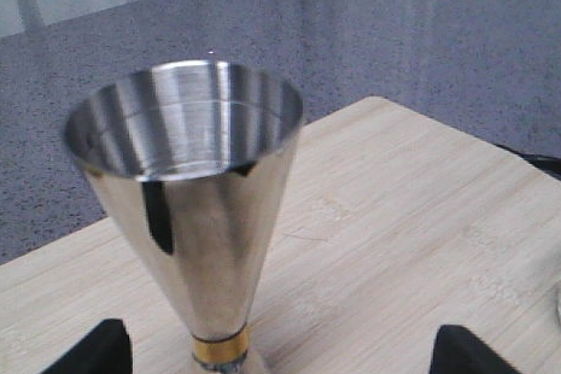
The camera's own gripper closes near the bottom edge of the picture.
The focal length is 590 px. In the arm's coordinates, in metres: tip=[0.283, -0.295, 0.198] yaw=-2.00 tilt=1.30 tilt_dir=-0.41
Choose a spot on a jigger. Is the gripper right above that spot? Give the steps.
Jigger: pixel (182, 146)
Where the gripper would land: below the picture
Offset right in the picture ≈ -0.021 m
Offset up in the picture ≈ 0.037 m
Picture right, in the arm's axes = (cos(yaw), sin(yaw)) = (cos(-2.00), sin(-2.00)) = (-0.416, -0.909)
Picture up, in the arm's axes = (-sin(yaw), cos(yaw)) = (0.909, -0.416)
Move = offset right · picture right + offset up · picture up = -0.021 · (-0.416, -0.909) + 0.037 · (0.909, -0.416) = (0.042, 0.004) m
New position = tip + move = (0.283, -0.295) + (0.042, 0.004) = (0.325, -0.291) m
Length of the move = √(0.042² + 0.004²) = 0.042 m
Lined up (within 0.02 m)? 0.042 ≥ 0.02, so no
